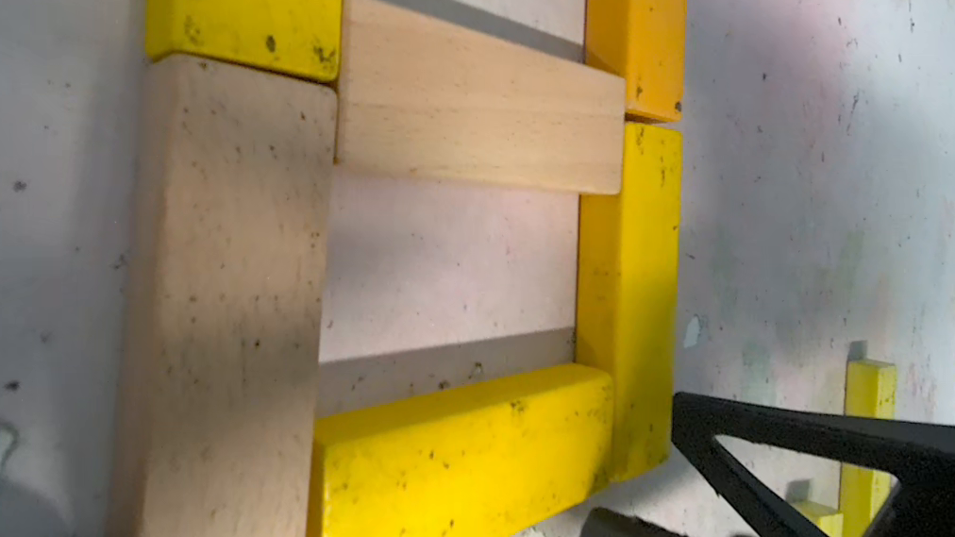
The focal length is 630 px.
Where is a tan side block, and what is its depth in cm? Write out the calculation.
Position in the image: (232, 169)
Edge pixels: (122, 375), (316, 390)
Size in the image = sqrt((316 - 122)^2 + (390 - 375)^2) = 195 px
Actual size ≈ 3.0 cm
Depth = focal length * actual size / size in the image = 630 * 3.0 / 195 = 9.7 cm
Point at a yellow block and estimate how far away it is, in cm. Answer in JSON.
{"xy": [453, 468], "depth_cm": 13.1}
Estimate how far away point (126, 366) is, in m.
0.10
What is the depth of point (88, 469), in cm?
9.9
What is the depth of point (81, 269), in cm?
9.8
